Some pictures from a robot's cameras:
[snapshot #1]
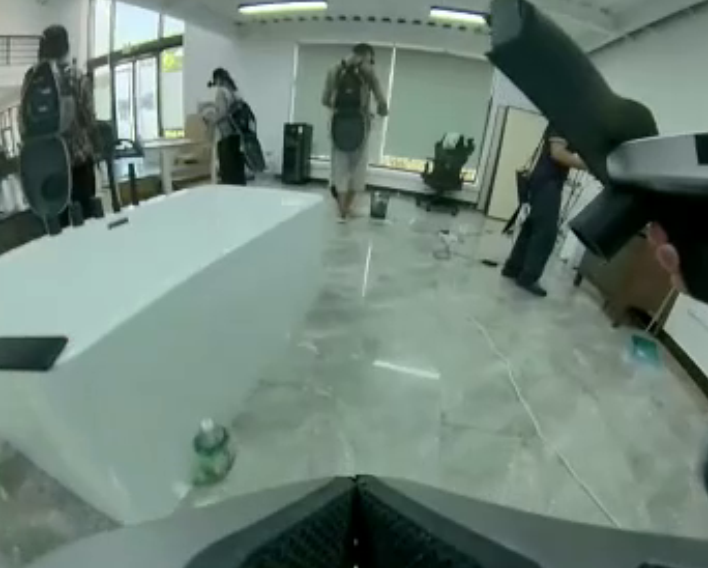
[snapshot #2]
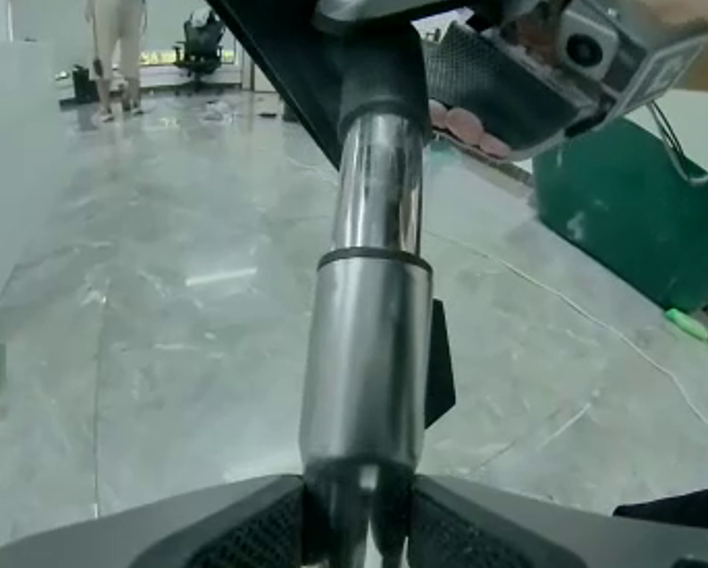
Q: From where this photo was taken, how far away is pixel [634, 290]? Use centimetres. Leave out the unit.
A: 100.1
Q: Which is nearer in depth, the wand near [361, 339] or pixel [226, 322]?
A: wand near [361, 339]
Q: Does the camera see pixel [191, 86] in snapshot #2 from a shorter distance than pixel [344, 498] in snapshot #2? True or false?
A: false
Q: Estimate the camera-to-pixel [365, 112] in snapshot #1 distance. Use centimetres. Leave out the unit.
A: 264.6
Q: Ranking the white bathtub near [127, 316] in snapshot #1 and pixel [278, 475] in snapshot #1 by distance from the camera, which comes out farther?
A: pixel [278, 475] in snapshot #1
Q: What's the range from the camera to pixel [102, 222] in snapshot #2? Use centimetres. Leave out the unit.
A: 77.2
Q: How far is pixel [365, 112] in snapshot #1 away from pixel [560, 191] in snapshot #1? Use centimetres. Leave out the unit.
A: 172.1
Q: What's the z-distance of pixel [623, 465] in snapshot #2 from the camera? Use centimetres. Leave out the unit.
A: 41.0
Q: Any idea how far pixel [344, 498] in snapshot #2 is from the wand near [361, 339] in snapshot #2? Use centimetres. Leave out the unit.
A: 5.3
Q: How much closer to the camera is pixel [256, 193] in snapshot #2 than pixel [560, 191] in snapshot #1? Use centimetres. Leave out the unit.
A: 82.5
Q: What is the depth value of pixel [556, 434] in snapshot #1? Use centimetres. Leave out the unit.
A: 97.0
